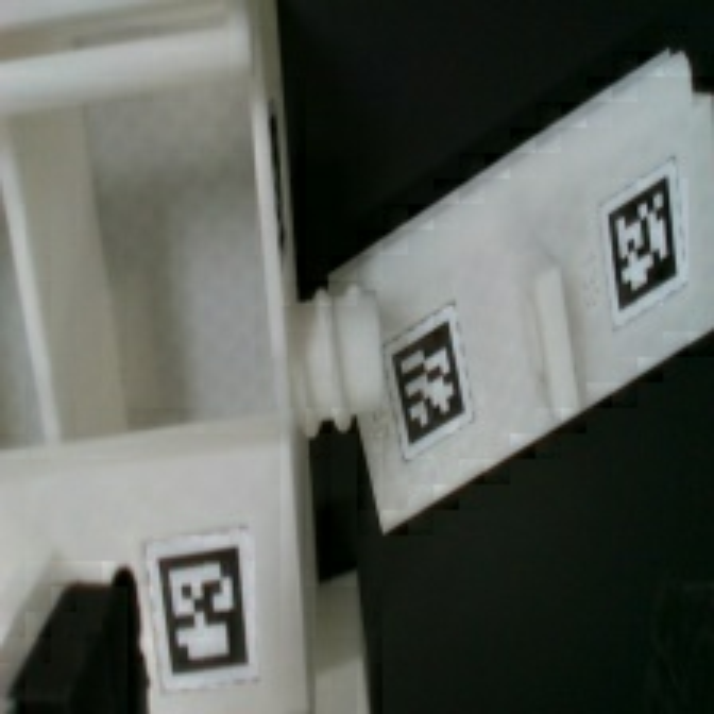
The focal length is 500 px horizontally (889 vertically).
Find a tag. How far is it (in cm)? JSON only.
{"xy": [202, 607], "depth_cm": 13.0}
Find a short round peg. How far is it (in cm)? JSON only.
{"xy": [336, 358], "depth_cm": 13.8}
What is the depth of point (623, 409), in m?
0.19
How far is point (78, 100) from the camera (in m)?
0.11
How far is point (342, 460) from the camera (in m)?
0.19
